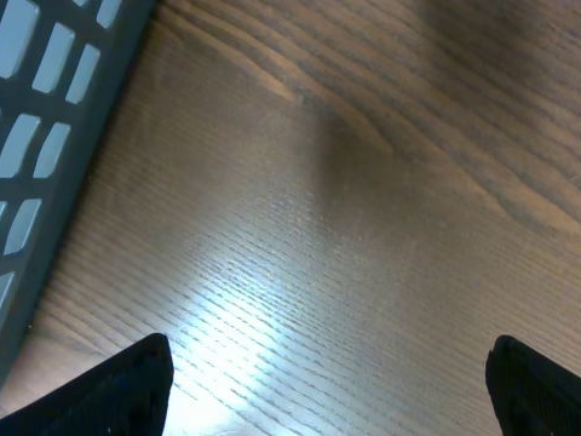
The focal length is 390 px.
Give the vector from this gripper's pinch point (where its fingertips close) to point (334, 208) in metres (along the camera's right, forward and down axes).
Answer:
(0.018, 0.129, -0.039)

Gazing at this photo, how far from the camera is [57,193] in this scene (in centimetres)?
20.7

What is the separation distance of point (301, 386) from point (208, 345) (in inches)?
2.35

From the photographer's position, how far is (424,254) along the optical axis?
220 millimetres

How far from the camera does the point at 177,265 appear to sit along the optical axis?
0.770ft

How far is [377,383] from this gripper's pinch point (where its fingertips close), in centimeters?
15.1

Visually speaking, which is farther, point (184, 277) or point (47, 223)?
point (184, 277)

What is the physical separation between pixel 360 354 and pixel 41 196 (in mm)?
182

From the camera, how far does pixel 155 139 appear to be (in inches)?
9.17

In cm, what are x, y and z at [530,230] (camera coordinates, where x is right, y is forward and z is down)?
(13.8, 21.3, 0.7)

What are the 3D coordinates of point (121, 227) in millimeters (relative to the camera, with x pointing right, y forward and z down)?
(-97, 237, 5)

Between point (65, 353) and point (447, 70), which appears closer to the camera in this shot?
point (447, 70)

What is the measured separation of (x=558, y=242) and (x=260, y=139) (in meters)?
0.181

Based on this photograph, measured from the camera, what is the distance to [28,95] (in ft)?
0.504

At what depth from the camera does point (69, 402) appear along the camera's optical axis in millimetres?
68

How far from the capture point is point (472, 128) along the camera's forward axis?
0.214 meters

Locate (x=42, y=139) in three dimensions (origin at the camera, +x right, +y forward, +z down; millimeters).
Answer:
(-103, 174, -33)

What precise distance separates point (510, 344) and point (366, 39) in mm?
188

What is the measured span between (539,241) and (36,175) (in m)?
0.257

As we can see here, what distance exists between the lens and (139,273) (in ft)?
0.778

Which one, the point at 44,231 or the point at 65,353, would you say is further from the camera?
the point at 65,353

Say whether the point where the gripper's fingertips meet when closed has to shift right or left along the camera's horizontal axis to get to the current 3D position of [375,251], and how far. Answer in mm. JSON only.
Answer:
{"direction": "right", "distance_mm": 41}

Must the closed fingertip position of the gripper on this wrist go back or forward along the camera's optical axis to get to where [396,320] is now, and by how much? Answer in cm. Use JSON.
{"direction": "forward", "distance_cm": 12.8}

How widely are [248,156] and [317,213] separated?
5.1 cm

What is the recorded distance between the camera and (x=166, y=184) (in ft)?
0.765
